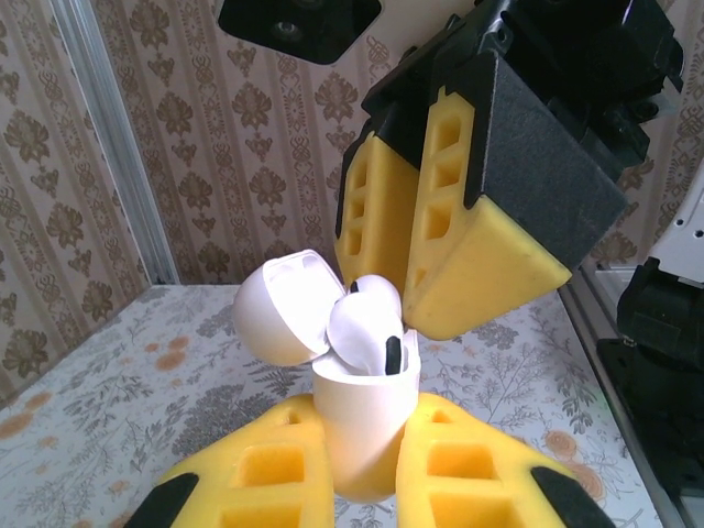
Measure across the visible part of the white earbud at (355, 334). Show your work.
Real size ≈ 1.4 cm
Edges: (328, 334), (402, 334)
Apparent size = 402 - 328 = 74 px
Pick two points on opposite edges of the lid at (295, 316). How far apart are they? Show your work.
Real size ≈ 2.1 cm
Edges: (256, 270), (326, 352)
Apparent size = √((326 - 256)² + (352 - 270)²) = 108 px
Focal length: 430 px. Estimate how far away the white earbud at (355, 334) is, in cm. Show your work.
Depth = focal length · real size / apparent size = 430 · 1.4 / 74 = 8.1 cm
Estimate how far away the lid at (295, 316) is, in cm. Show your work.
Depth = focal length · real size / apparent size = 430 · 2.1 / 108 = 8.4 cm
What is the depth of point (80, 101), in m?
0.69
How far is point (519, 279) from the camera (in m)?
0.10
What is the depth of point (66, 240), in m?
0.67
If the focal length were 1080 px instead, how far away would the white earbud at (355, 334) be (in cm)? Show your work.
Depth = focal length · real size / apparent size = 1080 · 1.4 / 74 = 20.4 cm
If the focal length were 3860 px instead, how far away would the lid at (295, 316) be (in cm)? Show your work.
Depth = focal length · real size / apparent size = 3860 · 2.1 / 108 = 75.1 cm
